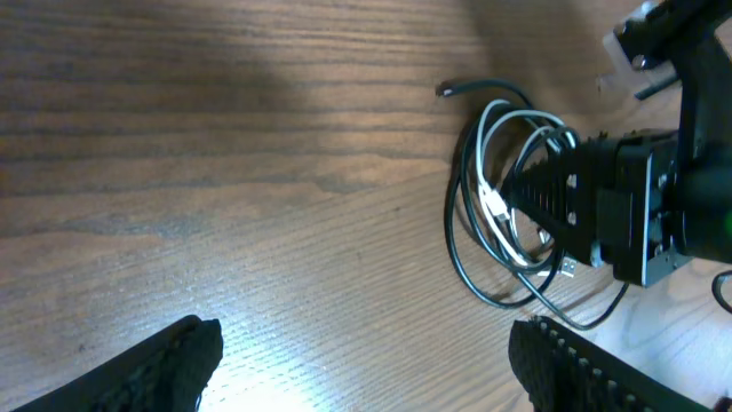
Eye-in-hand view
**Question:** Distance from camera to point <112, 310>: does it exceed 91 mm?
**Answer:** Yep

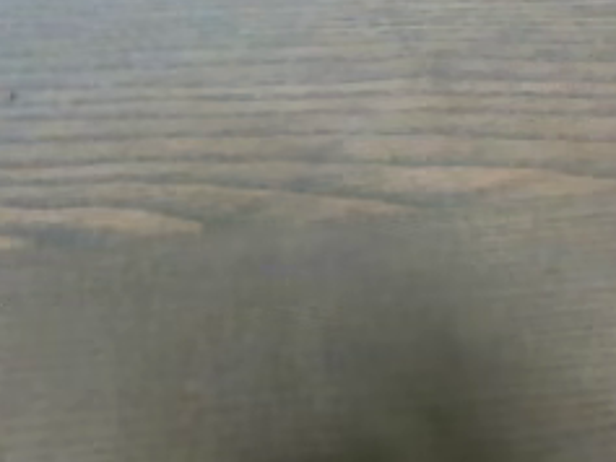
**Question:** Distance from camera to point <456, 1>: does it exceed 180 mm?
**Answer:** Yep

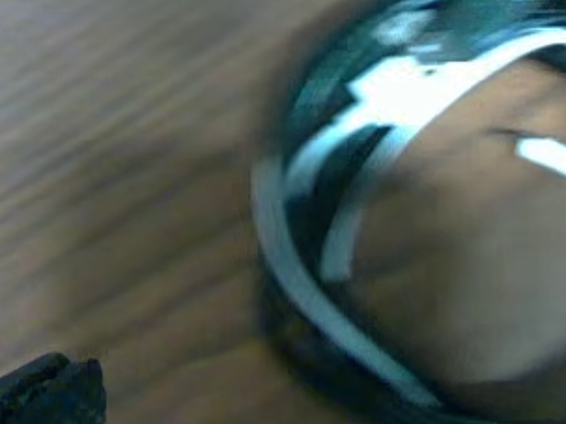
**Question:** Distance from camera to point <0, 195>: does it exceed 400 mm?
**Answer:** Nope

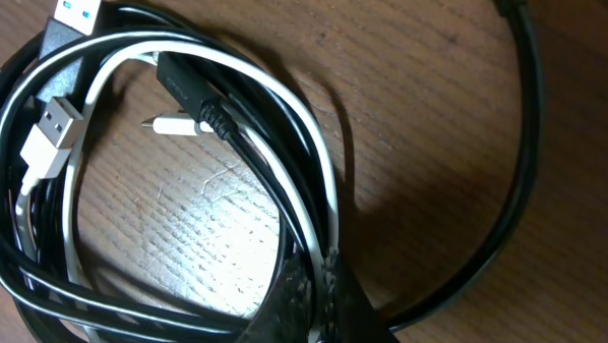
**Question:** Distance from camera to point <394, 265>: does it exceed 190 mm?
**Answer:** Nope

